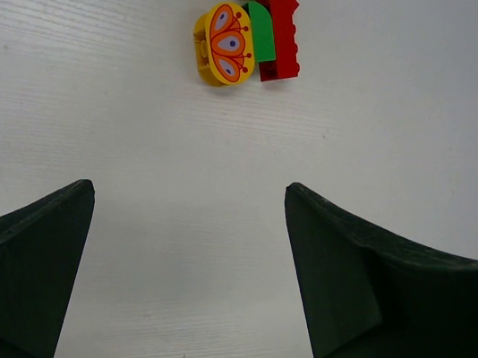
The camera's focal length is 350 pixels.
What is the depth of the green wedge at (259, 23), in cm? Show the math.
Physical span ≈ 4.7 cm
Opposite edges: (255, 2), (268, 61)
Span in pixels = sqrt((268 - 255)^2 + (61 - 2)^2) = 60 px
Distance from the camera = focal length * physical span / span in pixels = 350 * 4.7 / 60 = 27.4 cm
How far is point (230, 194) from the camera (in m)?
0.318
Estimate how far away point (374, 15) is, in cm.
34.6
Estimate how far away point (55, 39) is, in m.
0.262
